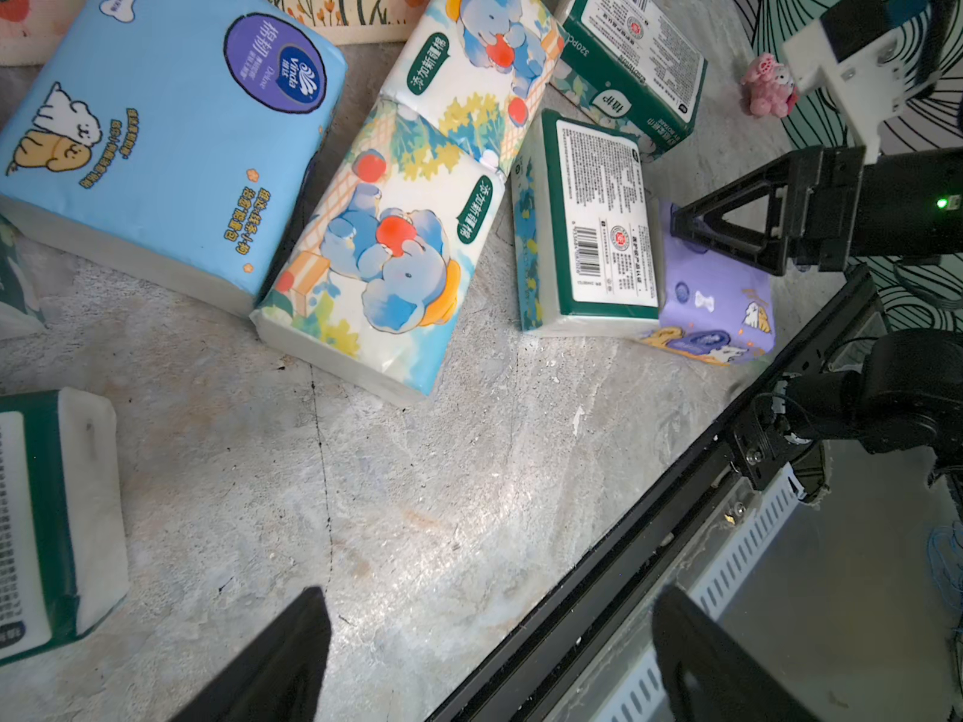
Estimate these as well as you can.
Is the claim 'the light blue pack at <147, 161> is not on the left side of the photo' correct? no
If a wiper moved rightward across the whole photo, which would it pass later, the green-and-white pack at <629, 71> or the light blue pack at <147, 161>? the green-and-white pack
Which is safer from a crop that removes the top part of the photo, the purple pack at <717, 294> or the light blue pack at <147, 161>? the purple pack
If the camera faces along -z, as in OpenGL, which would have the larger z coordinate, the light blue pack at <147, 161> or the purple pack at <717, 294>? the light blue pack
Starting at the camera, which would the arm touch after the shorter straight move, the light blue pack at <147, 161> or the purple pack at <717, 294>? the light blue pack
